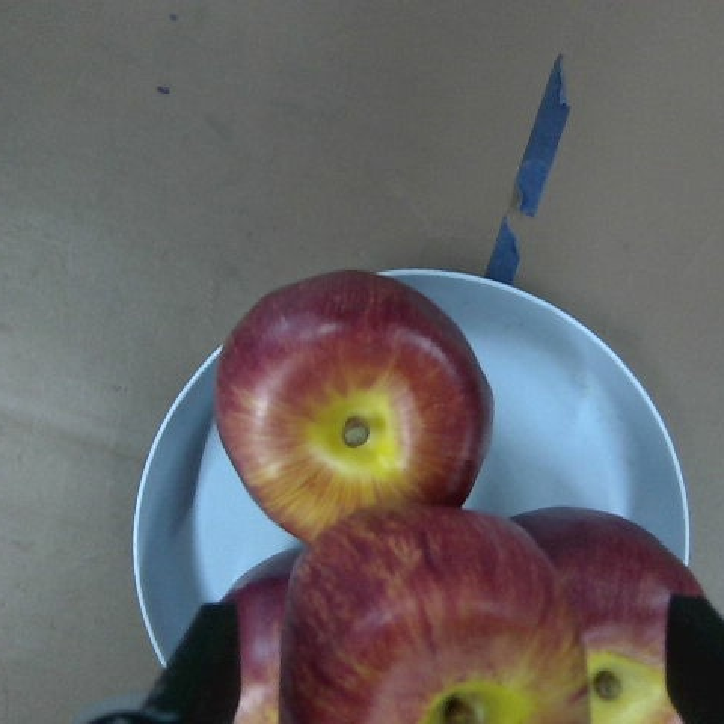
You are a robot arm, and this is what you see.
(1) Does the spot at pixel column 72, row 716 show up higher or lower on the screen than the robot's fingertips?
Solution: lower
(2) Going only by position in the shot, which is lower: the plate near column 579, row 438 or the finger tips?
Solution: the finger tips
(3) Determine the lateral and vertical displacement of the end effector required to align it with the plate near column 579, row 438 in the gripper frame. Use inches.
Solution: right 2.0, up 1.0
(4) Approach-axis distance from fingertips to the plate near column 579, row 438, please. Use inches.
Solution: 3.2
